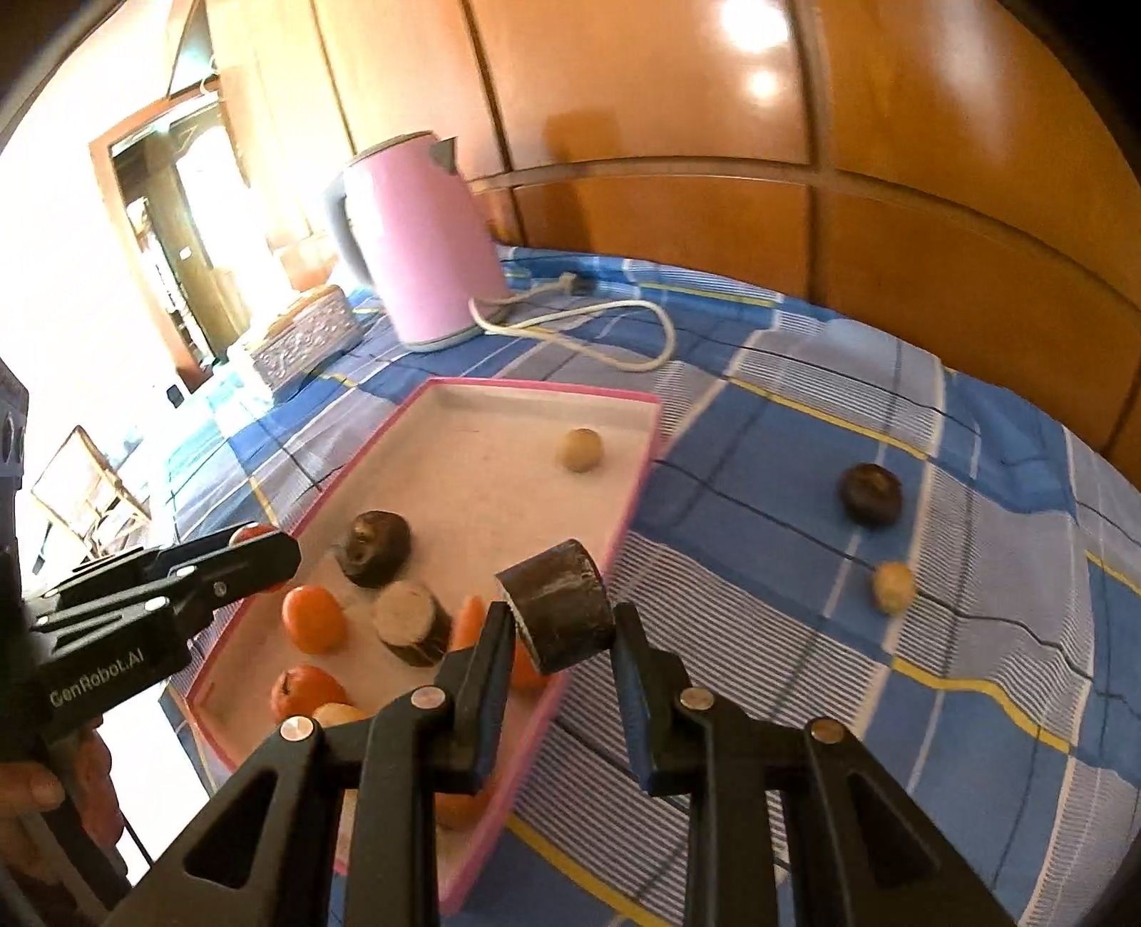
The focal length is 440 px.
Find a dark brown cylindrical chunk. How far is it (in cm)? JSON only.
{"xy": [560, 614], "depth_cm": 10.9}
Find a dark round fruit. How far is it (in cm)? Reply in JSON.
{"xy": [871, 494], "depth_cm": 20.4}
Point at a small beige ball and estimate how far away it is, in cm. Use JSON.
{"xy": [893, 587], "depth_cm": 16.6}
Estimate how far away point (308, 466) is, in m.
0.347
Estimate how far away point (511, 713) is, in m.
0.174
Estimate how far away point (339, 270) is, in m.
0.817
